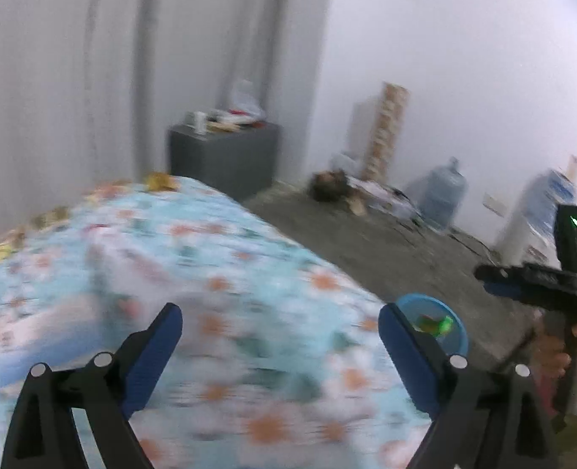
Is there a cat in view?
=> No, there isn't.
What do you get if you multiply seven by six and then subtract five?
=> Thirty-seven.
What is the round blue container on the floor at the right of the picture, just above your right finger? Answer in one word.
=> Bucket
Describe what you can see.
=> My two dark gripper fingers are in front of a surface covered in blue floral fabric, with a dark grey cabinet behind it and a bucket, a large clear bottle and assorted clutter on the floor to the right.
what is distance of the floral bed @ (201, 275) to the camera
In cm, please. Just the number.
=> 27.5
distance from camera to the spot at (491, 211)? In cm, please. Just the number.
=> 136.4
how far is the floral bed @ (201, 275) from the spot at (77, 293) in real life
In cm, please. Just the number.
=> 15.3
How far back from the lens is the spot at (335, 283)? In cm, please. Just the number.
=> 29.9
